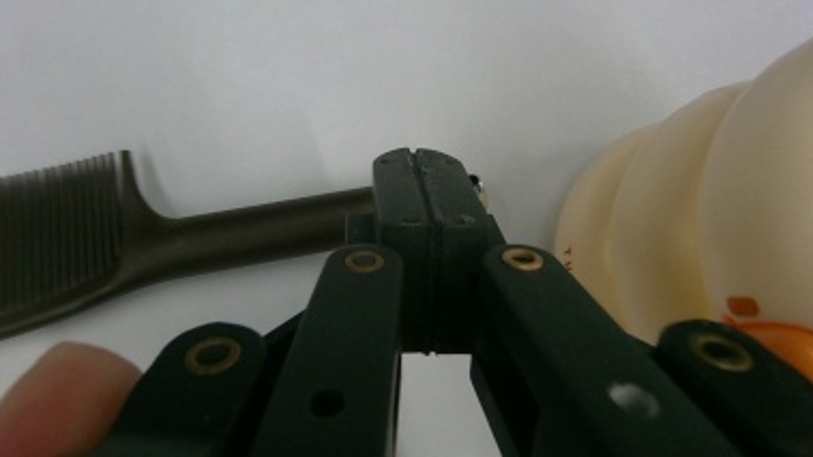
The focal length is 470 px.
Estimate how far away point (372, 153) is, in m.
0.17
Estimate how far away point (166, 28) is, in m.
0.17
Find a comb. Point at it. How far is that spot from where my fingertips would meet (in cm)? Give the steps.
Where the fingertips would meet: at (418, 226), depth ≈ 11.2 cm
Comb: at (56, 237), depth ≈ 14.5 cm
Forward = object depth − fingertip depth = 14.5 − 11.2 = 3.3 cm
Right of the fingertips ≈ -11.1 cm
Down from the fingertips ≈ 0.5 cm
Distance = √(forward² + right² + down²) = √(3.3² + (-11.1)² + 0.5²) = 11.6 cm
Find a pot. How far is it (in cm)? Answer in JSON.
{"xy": [711, 232], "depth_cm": 9.5}
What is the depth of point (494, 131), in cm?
17.8
